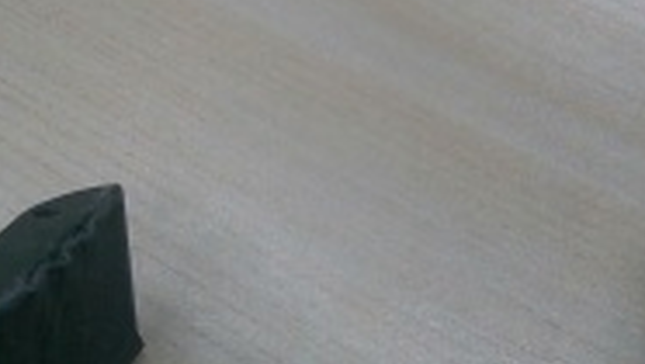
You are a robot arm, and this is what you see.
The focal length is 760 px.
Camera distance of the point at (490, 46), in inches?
5.0 inches.
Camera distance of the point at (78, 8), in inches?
5.3 inches.
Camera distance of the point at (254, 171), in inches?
4.6 inches.
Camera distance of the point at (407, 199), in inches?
4.5 inches.
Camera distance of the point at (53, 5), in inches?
5.3 inches.
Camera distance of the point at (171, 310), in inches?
4.3 inches.
